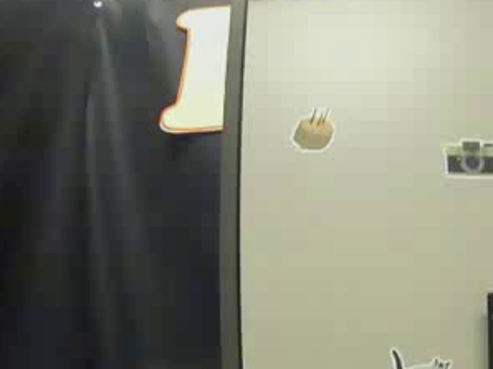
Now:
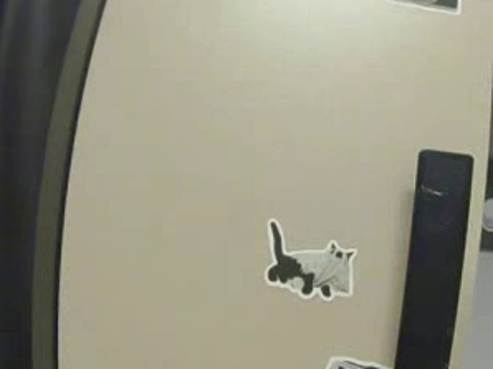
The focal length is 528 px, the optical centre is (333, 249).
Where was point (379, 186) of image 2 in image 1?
[463, 319]
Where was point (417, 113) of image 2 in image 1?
[480, 262]
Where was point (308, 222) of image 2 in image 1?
[417, 347]
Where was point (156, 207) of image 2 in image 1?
[309, 346]
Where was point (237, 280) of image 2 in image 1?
out of view
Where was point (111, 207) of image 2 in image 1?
[276, 349]
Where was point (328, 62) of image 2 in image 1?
[413, 229]
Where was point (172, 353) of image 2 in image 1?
out of view
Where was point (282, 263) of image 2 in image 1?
out of view
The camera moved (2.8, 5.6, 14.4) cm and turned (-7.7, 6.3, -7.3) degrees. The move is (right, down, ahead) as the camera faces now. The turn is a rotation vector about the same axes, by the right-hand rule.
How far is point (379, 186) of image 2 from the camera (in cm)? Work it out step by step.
Same point in image 1: (463, 319)
Lens distortion: too large to triangulate
Depth by eye ≈ 30.9 cm
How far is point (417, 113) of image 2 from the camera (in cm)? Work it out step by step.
Same point in image 1: (480, 262)
Lens distortion: too large to triangulate
Depth by eye ≈ 30.9 cm
